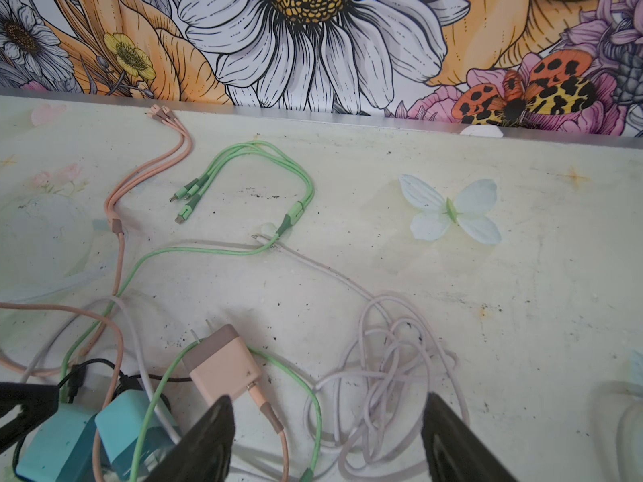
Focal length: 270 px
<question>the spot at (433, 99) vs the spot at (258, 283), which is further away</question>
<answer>spot at (433, 99)</answer>
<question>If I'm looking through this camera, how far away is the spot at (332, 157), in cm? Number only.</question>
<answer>33.6</answer>
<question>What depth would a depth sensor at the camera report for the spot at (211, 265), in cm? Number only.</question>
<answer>27.4</answer>
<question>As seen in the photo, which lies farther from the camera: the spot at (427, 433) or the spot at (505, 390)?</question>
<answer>spot at (505, 390)</answer>
